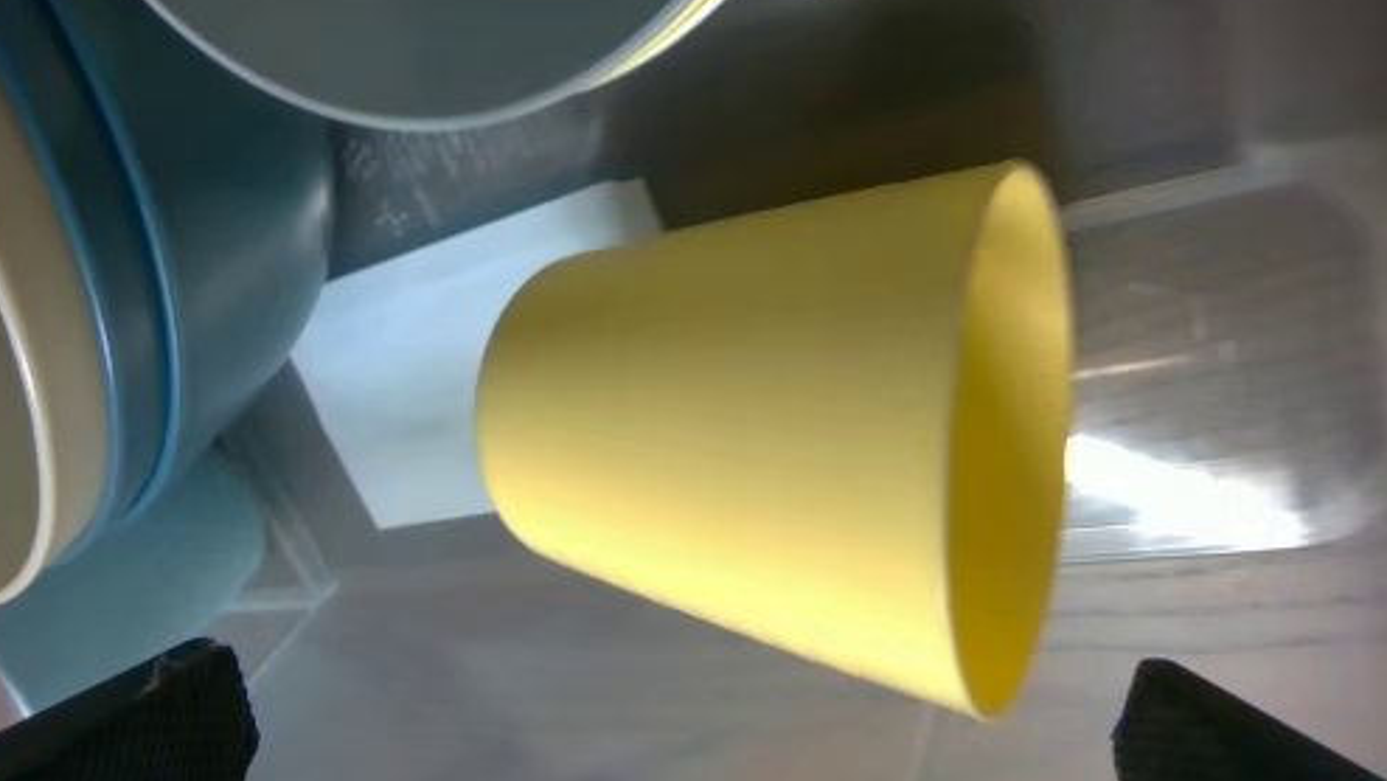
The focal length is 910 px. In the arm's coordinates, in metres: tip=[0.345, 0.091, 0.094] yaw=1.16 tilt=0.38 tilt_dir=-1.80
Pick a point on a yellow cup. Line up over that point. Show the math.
Yellow cup: pixel (776, 380)
Going straight down, the gripper lands at: (757, 553)
Error right in the picture ~ -0.001 m
Error up in the picture ~ 0.022 m
Picture right, in the arm's axes = (cos(yaw), sin(yaw)) = (cos(1.16), sin(1.16)) = (0.399, 0.917)
Picture up, in the arm's axes = (-sin(yaw), cos(yaw)) = (-0.917, 0.399)
Move = error right * picture right + error up * picture up = -0.001 * (0.399, 0.917) + 0.022 * (-0.917, 0.399) = (-0.021, 0.008) m
New position = tip + move = (0.345, 0.091) + (-0.021, 0.008) = (0.324, 0.099) m
Distance to move = sqrt((-0.021)**2 + 0.008**2) = 0.022 m
Lined up to begin with (within 0.02 m)? 0.022 >= 0.02, so no
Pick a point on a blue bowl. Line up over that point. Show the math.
Blue bowl: pixel (220, 147)
Going straight down, the gripper lands at: (757, 553)
Error right in the picture ~ -0.099 m
Error up in the picture ~ 0.040 m
Picture right, in the arm's axes = (cos(yaw), sin(yaw)) = (cos(1.16), sin(1.16)) = (0.399, 0.917)
Picture up, in the arm's axes = (-sin(yaw), cos(yaw)) = (-0.917, 0.399)
Move = error right * picture right + error up * picture up = -0.099 * (0.399, 0.917) + 0.040 * (-0.917, 0.399) = (-0.076, -0.075) m
New position = tip + move = (0.345, 0.091) + (-0.076, -0.075) = (0.269, 0.016) m
Distance to move = sqrt((-0.076)**2 + (-0.075)**2) = 0.107 m
Lined up to begin with (within 0.02 m)? 0.107 >= 0.02, so no
